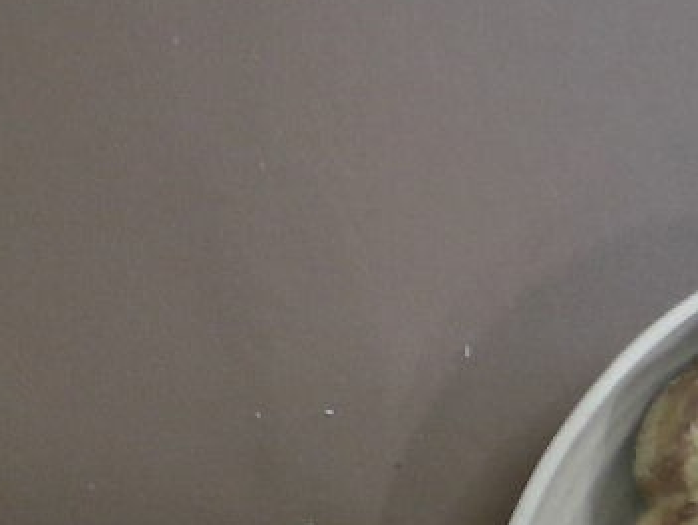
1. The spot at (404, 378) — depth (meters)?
0.193
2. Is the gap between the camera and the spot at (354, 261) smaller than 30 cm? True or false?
True.
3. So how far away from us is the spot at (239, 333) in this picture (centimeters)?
18.9
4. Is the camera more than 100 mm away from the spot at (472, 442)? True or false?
True.
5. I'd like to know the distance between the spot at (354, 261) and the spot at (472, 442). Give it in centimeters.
4.6
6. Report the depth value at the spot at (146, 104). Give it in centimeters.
19.4
